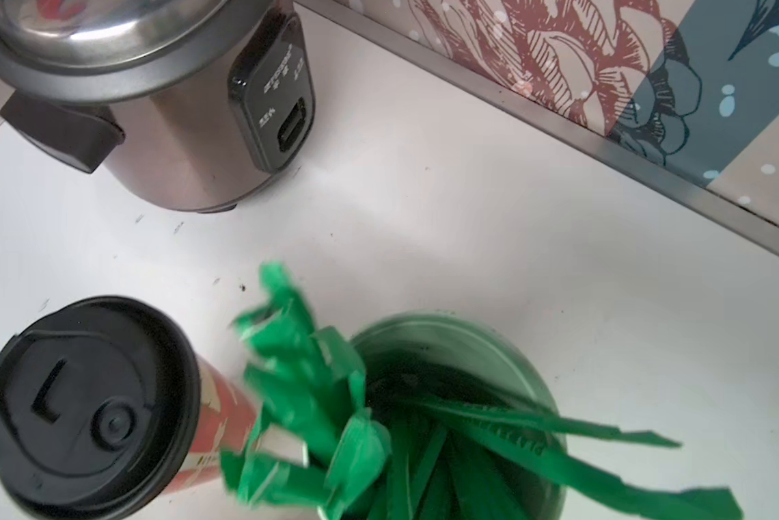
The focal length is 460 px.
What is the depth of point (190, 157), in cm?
32.0
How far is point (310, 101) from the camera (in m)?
0.36
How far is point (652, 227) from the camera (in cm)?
36.4
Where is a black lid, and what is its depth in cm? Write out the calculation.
Pixel: (91, 384)
Edges: (49, 314), (140, 507)
Apparent size = √((140 - 49)² + (507 - 314)²) = 213 px
Actual size ≈ 8.2 cm
Distance = focal length · actual size / apparent size = 460 · 8.2 / 213 = 17.7 cm
